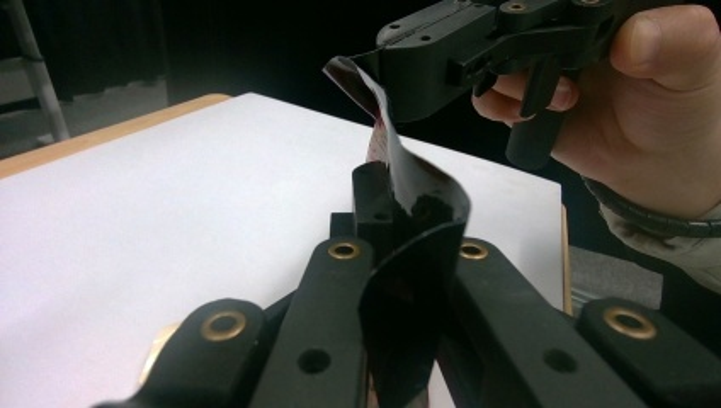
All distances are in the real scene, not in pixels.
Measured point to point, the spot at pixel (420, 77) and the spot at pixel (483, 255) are 5.6 cm apart.
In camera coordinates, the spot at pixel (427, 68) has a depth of 10.5 cm.
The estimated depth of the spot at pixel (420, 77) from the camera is 10.6 cm.
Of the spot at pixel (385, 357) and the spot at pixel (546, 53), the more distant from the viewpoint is the spot at pixel (546, 53).
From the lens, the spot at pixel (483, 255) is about 7.7 cm away.
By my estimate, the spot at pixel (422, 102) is 11.2 cm from the camera.
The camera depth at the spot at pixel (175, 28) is 129.6 cm.
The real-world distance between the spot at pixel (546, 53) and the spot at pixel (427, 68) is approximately 4.7 cm.
